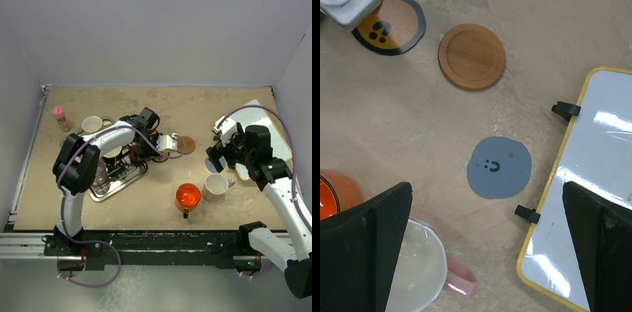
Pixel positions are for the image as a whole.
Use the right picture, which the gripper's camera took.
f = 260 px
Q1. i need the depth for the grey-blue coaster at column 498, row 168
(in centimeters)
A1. It's roughly 33.9 cm from the lens.

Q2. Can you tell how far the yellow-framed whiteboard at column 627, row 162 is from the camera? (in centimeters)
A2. Roughly 29.3 cm.

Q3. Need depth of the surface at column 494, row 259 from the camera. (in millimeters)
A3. 331 mm from the camera.

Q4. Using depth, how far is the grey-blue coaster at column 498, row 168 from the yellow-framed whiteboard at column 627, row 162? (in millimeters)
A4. Just about 157 mm.

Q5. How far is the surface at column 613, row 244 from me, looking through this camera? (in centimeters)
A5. Approximately 8.7 cm.

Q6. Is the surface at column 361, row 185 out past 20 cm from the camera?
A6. Yes.

